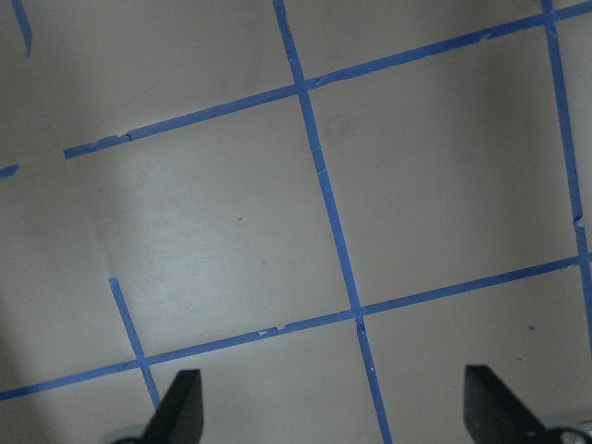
Q: Under 30 cm from the camera, point column 188, row 128? (Y/N)
A: N
Q: So how far is point column 188, row 128 from point column 390, row 407 (centimetres)? Digits only.
A: 37.4
Q: Given 60 cm, is point column 327, row 271 nearer the camera than that? (Y/N)
A: Y
Q: Please tell me the depth of point column 85, row 379 as seen from the camera. Measure in centimetres. Digits only.
A: 48.4
Q: How far from the camera would you say point column 306, row 174 is (centimetres)? Digits only.
A: 43.1
Q: Point column 390, row 407 — depth (centimetres)? Digits only.
A: 48.0
